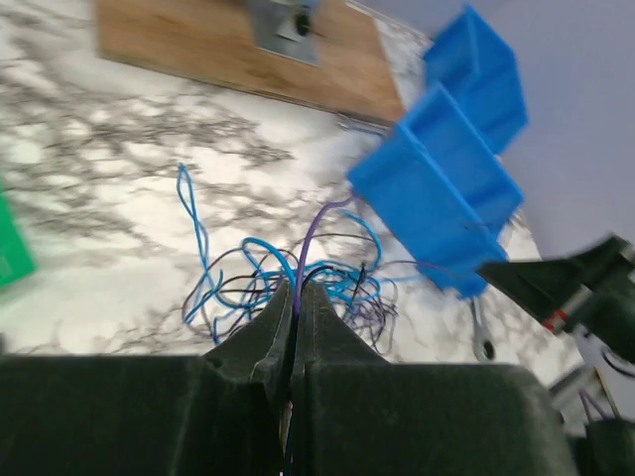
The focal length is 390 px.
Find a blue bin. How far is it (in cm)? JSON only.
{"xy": [470, 59], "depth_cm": 61.9}
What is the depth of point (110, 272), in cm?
29.8
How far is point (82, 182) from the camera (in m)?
0.308
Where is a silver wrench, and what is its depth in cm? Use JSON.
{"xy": [483, 349], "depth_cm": 54.7}
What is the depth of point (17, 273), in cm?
23.5
